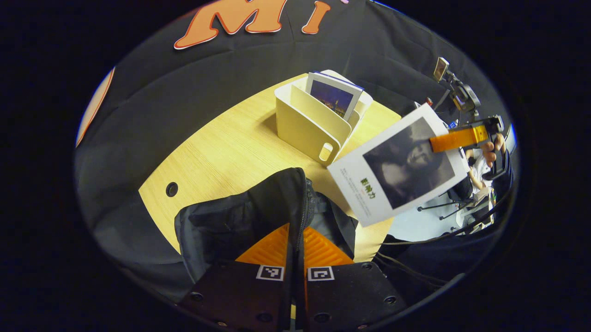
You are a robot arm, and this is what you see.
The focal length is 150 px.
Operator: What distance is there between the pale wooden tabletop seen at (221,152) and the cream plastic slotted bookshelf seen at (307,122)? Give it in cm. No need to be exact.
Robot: 31
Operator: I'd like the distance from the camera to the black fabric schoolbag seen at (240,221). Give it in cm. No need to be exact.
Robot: 32
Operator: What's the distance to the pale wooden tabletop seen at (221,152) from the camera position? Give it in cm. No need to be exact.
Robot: 46
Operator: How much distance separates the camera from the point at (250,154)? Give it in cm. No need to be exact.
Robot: 47
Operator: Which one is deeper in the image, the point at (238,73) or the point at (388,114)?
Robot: point at (388,114)
